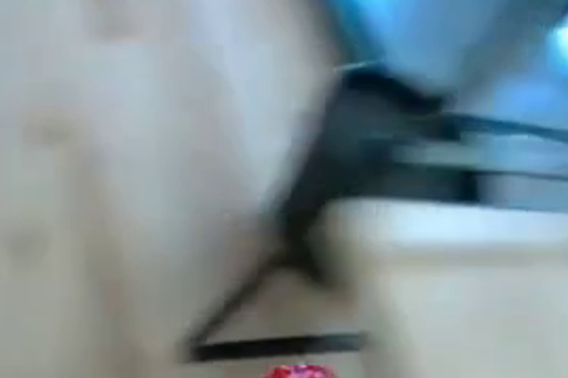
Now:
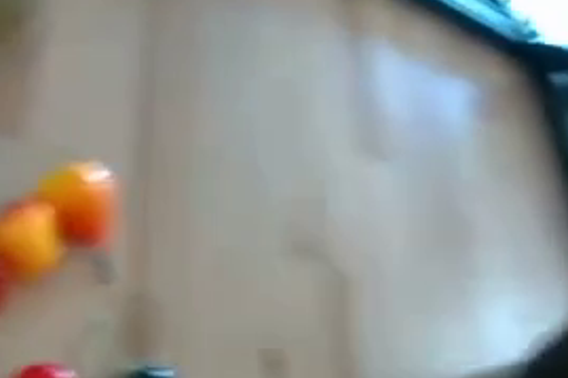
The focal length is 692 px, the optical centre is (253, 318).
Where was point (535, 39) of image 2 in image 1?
out of view
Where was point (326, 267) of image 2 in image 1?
[71, 147]
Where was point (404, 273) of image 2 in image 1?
[155, 137]
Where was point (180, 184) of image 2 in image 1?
out of view
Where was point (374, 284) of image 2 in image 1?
[124, 153]
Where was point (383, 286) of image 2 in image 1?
[133, 153]
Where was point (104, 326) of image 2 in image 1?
out of view
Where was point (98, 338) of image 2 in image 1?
out of view
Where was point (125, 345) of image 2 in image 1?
out of view
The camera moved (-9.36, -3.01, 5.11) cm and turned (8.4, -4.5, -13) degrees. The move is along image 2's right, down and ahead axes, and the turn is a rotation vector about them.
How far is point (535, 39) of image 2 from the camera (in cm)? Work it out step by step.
Same point in image 1: out of view, so can't triangulate
Estimated depth ~ 60.5 cm
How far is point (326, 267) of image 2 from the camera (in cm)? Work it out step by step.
Same point in image 1: (71, 147)
Lens distortion: small
Corrected for the turn = (71, 147) rotated by (-8.4, 4.5, 13) degrees = (162, 224)
Disparity in x = 162 - 326 = -164 px
Pixels from centre = 162 - 253 = -91 px
Depth = (focal length * move right - pixels from centre * move ahead) / disparity = (692 * (-9.36) - (-91) * 5.11) / (-164) = (-6477.12 - (-465.01)) / (-164) = -6012.11 / (-164) = 36.7 cm
